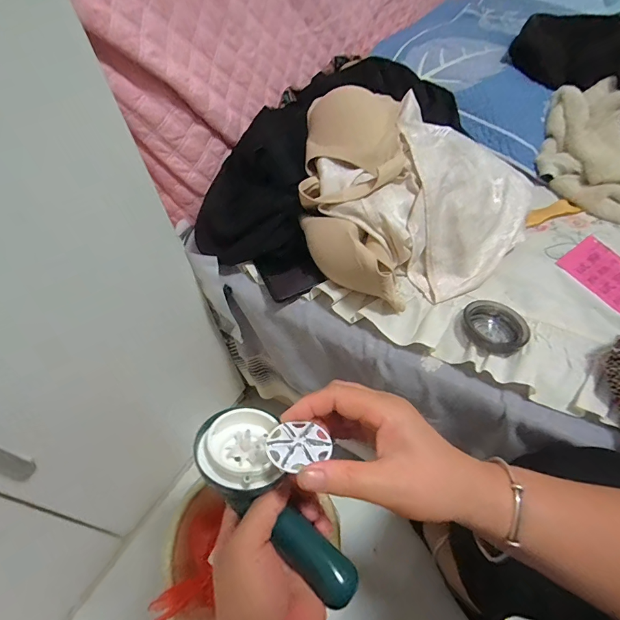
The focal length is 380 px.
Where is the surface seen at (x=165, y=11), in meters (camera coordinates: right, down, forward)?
(-0.182, -0.376, 0.481)

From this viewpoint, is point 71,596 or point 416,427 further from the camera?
point 71,596

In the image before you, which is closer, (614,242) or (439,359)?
(439,359)

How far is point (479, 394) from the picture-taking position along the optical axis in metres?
0.428

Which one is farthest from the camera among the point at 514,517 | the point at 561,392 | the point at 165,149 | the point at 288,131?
the point at 288,131

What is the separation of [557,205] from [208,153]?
0.560 metres

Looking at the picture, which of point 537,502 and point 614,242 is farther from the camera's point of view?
point 614,242

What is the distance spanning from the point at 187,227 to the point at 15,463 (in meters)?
0.378

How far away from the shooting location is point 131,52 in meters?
0.443

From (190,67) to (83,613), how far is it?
0.911m

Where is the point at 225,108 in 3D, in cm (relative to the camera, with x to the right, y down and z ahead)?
(-12.5, -29.9, 56.8)

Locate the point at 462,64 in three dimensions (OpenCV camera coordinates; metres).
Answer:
(0.302, -0.487, 0.757)

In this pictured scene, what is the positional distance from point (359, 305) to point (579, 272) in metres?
0.306

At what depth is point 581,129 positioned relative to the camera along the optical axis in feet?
2.185

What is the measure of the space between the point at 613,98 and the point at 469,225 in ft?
1.427

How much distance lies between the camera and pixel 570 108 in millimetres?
683

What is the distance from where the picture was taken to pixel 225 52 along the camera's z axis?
1.829 ft

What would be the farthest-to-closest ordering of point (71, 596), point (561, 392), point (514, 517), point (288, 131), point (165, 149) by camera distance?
point (71, 596)
point (288, 131)
point (165, 149)
point (561, 392)
point (514, 517)

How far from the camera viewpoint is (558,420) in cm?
40.2

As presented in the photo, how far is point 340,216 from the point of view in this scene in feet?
1.550

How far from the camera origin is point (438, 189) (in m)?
0.482

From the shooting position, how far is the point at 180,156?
54.3cm

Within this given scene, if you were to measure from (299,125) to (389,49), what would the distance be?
447mm
